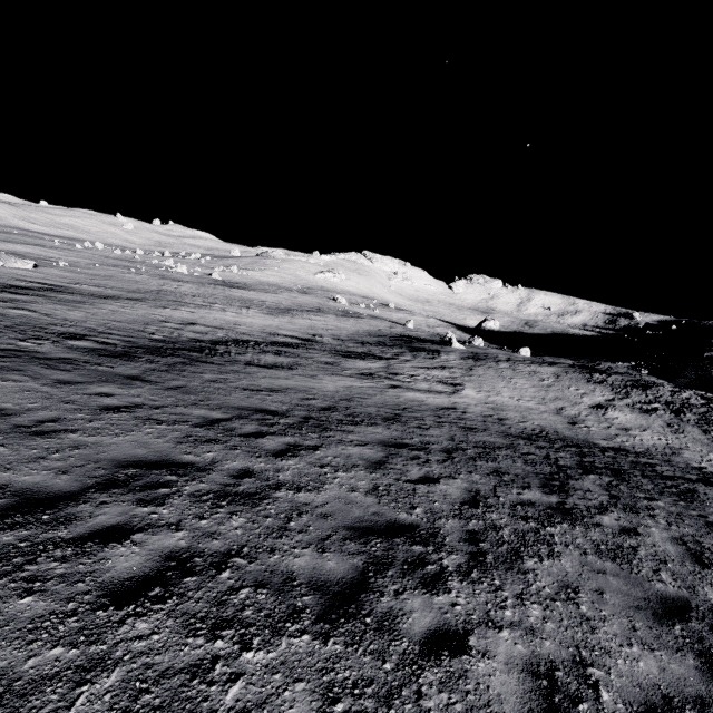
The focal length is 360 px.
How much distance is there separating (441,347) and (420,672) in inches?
1244

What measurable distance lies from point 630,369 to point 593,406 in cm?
2265

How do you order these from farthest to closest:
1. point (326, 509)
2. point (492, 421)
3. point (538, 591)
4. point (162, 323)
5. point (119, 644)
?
point (162, 323) → point (492, 421) → point (326, 509) → point (538, 591) → point (119, 644)

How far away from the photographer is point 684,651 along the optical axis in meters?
4.37

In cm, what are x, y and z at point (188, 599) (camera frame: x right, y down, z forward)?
(-173, 251, 368)

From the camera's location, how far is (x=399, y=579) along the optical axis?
459 cm

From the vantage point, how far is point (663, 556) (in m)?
6.55

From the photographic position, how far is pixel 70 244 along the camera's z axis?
68.1 m

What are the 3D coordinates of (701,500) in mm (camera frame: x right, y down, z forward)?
(9657, 4041, 9984)

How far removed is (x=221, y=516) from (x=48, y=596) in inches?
78.9

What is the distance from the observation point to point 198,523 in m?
4.91

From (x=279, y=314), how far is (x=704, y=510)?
33.9 metres

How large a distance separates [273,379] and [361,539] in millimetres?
9863

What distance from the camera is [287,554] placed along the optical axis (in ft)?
15.3

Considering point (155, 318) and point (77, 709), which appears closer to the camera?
point (77, 709)

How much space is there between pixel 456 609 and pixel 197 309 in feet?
101

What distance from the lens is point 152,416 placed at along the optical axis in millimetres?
8305

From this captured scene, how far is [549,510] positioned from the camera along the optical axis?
7.54 m

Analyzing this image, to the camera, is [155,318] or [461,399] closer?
[461,399]

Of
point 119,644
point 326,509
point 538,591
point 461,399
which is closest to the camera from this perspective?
point 119,644

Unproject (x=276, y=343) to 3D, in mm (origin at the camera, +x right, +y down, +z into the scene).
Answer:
(-5104, -821, 22844)

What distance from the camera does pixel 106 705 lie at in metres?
2.65

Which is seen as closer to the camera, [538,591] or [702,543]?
[538,591]
